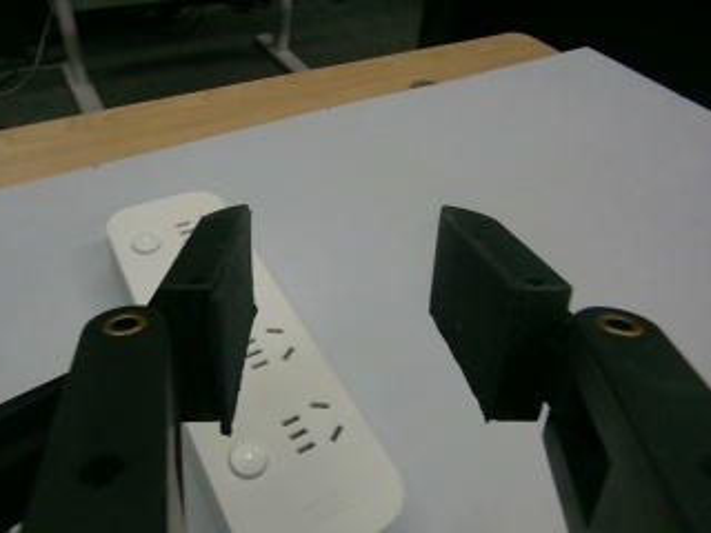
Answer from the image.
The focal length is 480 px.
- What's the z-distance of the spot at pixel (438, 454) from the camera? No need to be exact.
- 24 cm
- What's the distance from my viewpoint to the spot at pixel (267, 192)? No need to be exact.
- 34 cm
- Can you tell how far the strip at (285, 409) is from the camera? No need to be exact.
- 20 cm
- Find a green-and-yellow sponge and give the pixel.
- The camera can't see the green-and-yellow sponge from here.
